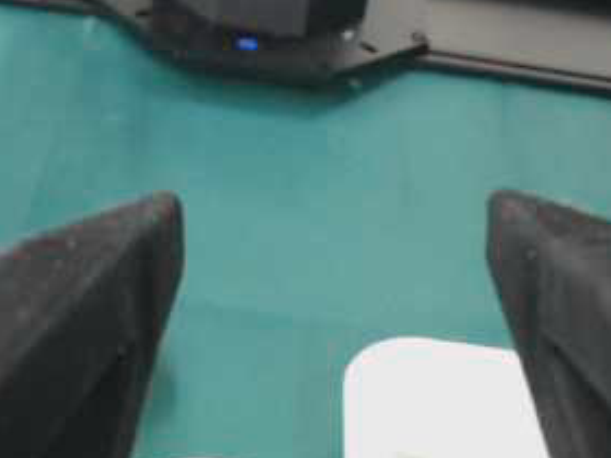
Depth estimate for point column 555, row 151, please. I need it in centimeters.
The depth is 81.2 cm.
Which is the more faraway one, point column 230, row 404 or point column 461, row 62?
Looks like point column 461, row 62.
Could you tell me how far apart point column 230, row 404 and point column 596, row 149 really are? I need it in centimeters.
Around 34.3 cm, point to point.
Figure out whether point column 596, row 149 or point column 38, row 374 is nearer the camera.
I'd say point column 38, row 374.
Identify whichever of point column 574, row 112 and point column 199, row 419 lies farther from the camera.
Point column 574, row 112.
